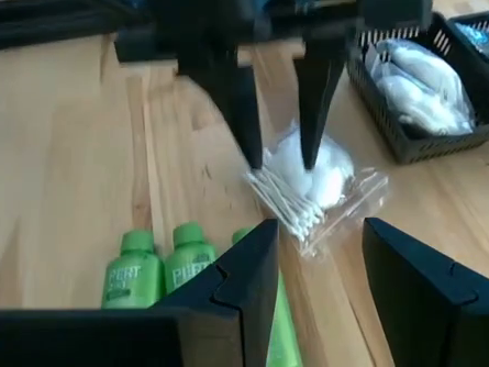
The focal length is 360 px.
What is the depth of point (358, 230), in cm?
28.6
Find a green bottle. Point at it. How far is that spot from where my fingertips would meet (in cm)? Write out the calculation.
Where the fingertips would meet: at (328, 230), depth ≈ 10.9 cm
Green bottle: at (133, 290), depth ≈ 23.2 cm
Forward = object depth − fingertip depth = 23.2 − 10.9 = 12.3 cm
Right of the fingertips ≈ -11.5 cm
Down from the fingertips ≈ 6.1 cm
Straight-line distance = √(forward² + right² + down²) = √(12.3² + (-11.5)² + 6.1²) = 17.9 cm
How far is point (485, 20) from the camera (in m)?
0.362
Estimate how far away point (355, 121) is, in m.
0.352
